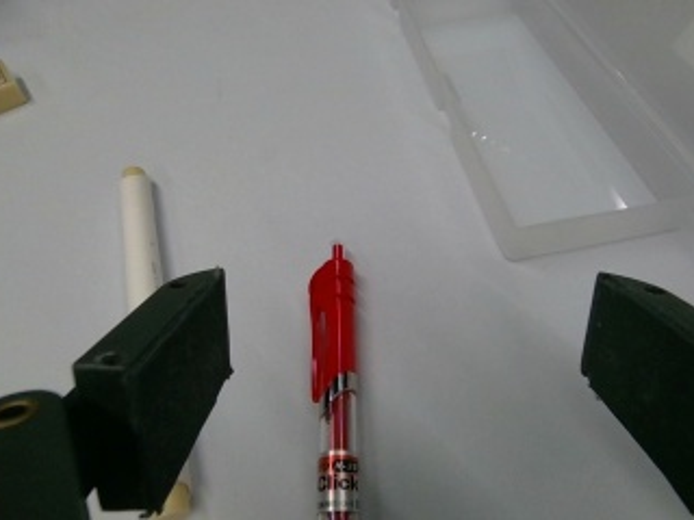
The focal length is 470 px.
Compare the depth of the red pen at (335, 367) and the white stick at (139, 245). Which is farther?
white stick
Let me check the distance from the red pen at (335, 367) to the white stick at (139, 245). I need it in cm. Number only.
9.3
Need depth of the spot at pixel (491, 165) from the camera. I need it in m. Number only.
0.199
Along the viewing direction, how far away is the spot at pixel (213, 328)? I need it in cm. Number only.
8.9
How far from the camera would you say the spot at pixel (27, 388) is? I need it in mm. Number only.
162
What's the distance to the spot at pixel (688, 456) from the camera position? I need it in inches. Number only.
2.7
